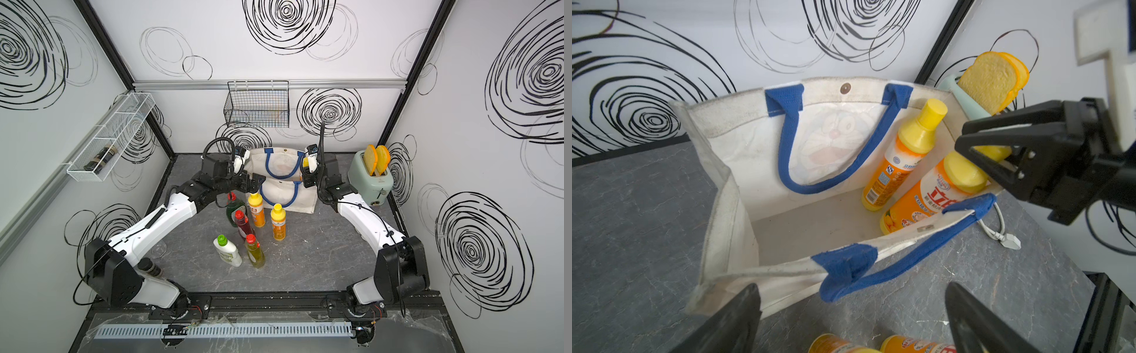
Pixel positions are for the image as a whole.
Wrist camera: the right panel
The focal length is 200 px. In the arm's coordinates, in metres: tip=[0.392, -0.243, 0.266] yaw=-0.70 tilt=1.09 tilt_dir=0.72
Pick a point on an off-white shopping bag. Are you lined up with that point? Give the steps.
Off-white shopping bag: at (731, 143)
Where the gripper would land if lowered straight down: (806, 313)
Error right in the image ≈ -0.100 m
Error up in the image ≈ 0.117 m
Image right, in the arm's axes = (cos(yaw), sin(yaw)) = (cos(-0.70), sin(-0.70)) = (0.765, -0.644)
Image up, in the arm's axes = (-sin(yaw), cos(yaw)) = (0.644, 0.765)
Move = error right × image right + error up × image up = -0.100 × (0.765, -0.644) + 0.117 × (0.644, 0.765) = (-0.001, 0.154) m
Goal = tip + move = (0.392, -0.243) + (-0.001, 0.154) = (0.391, -0.089) m
Length of the move = √((-0.001)² + 0.154²) = 0.154 m
Lined up (within 0.02 m)? 0.154 ≥ 0.02, so no
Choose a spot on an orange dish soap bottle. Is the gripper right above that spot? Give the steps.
Orange dish soap bottle: at (923, 202)
Where the gripper would land if lowered straight down: (806, 313)
Error right in the image ≈ 0.133 m
Error up in the image ≈ 0.117 m
Image right, in the arm's axes = (cos(yaw), sin(yaw)) = (cos(-0.70), sin(-0.70)) = (0.765, -0.644)
Image up, in the arm's axes = (-sin(yaw), cos(yaw)) = (0.644, 0.765)
Move = error right × image right + error up × image up = 0.133 × (0.765, -0.644) + 0.117 × (0.644, 0.765) = (0.177, 0.004) m
Goal = tip + move = (0.392, -0.243) + (0.177, 0.004) = (0.569, -0.239) m
Length of the move = √(0.177² + 0.004²) = 0.177 m
Lined up (within 0.02 m)? 0.177 ≥ 0.02, so no
